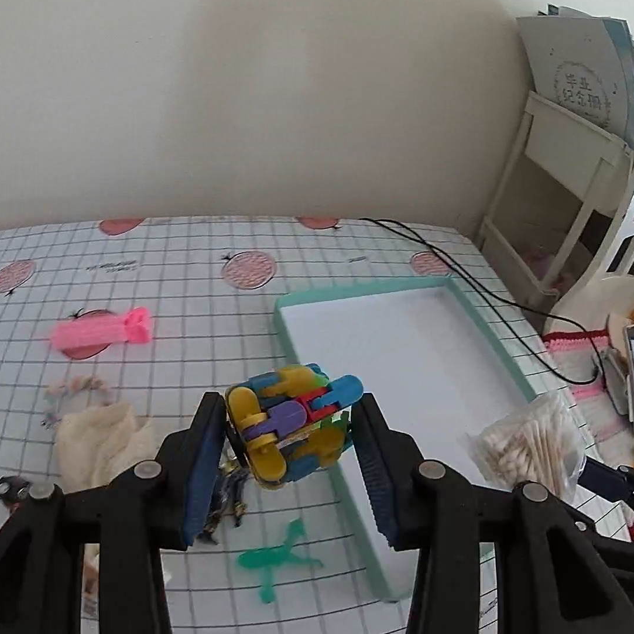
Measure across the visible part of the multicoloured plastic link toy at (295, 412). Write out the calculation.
Actual span ≈ 3.5 cm
Edges: (278, 368), (318, 468)
Span in the image = sqrt((318 - 278)^2 + (468 - 368)^2) = 108 px
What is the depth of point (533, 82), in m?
0.413
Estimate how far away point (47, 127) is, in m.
0.401
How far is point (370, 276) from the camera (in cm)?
45.1
